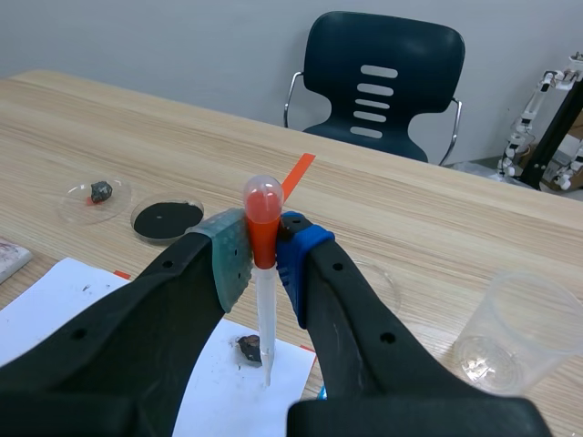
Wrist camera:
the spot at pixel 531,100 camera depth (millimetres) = 1501
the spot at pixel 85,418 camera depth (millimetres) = 42
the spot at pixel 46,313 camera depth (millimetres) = 347
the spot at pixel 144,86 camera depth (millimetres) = 1174
